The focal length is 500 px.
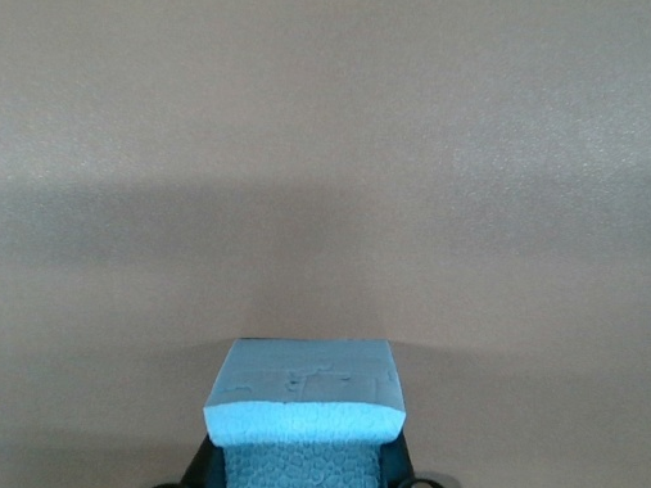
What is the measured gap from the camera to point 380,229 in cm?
18.7

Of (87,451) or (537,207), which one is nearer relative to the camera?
(537,207)

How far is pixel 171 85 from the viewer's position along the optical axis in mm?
185

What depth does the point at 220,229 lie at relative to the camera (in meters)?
0.191

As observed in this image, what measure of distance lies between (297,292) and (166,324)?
0.054 meters

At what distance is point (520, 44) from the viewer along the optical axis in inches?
6.97

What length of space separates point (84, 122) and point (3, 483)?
0.511ft

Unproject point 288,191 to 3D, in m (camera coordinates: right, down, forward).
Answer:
(-0.014, -0.019, 0.188)

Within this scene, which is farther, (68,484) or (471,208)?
(68,484)

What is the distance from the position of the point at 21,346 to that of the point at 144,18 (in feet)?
0.448

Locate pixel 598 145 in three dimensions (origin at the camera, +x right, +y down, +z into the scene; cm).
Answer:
(10.0, -3.6, 18.0)

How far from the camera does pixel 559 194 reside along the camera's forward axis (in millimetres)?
182

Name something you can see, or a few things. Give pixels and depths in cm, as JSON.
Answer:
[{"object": "light blue block", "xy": [303, 450], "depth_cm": 13.5}]

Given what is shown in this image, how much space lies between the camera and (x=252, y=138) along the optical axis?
186 mm

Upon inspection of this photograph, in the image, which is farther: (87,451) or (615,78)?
(87,451)

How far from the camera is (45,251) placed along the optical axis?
195mm

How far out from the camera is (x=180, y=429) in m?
0.201

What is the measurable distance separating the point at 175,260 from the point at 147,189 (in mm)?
29
